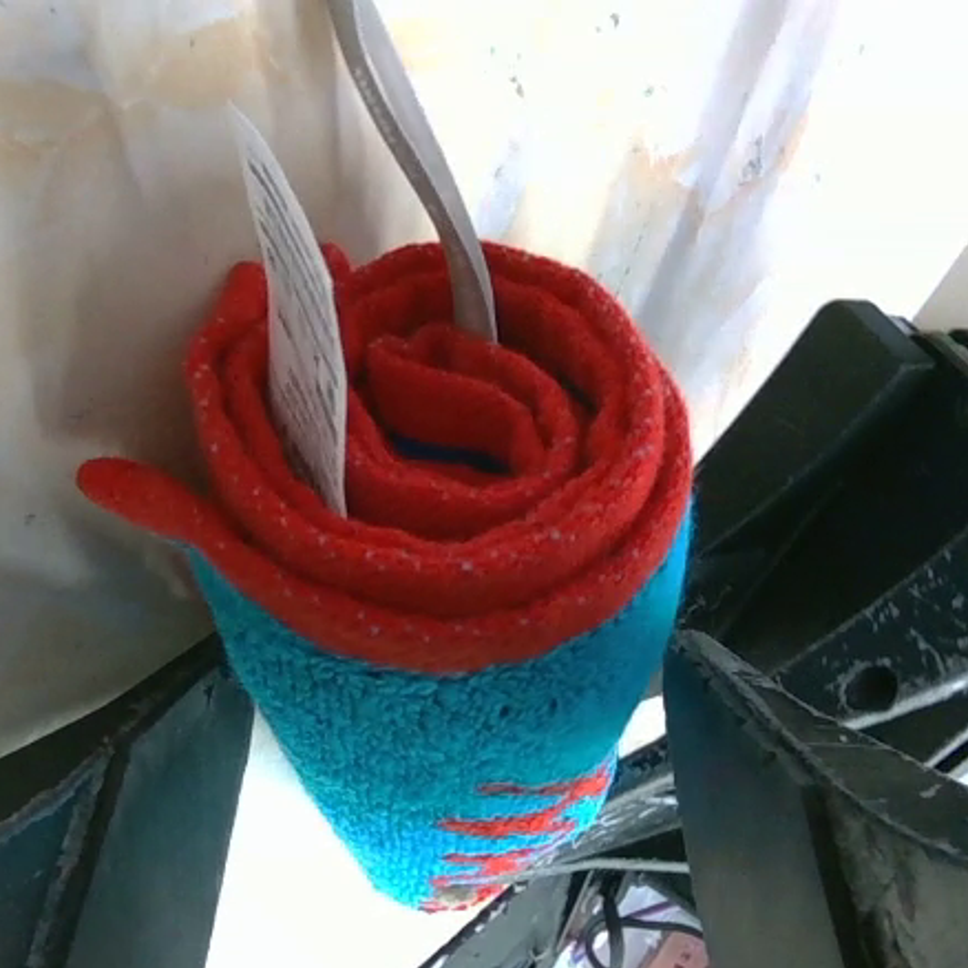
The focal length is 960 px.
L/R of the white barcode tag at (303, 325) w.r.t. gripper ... left
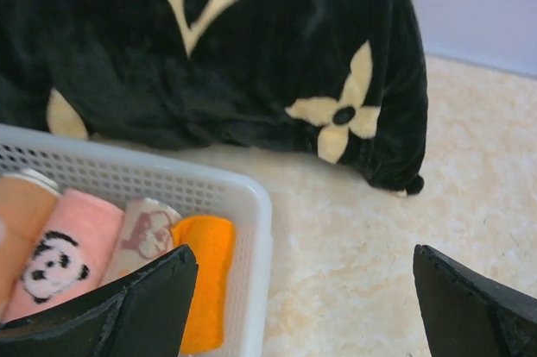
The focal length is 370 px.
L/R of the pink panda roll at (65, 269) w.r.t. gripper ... left
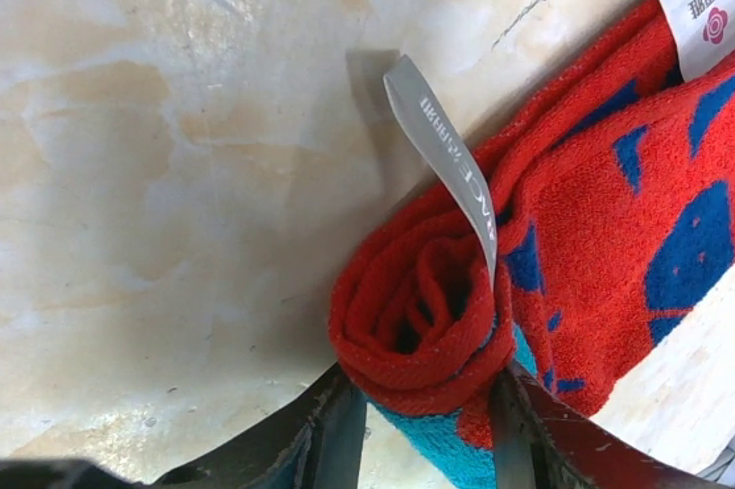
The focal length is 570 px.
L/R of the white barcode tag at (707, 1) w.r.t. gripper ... right
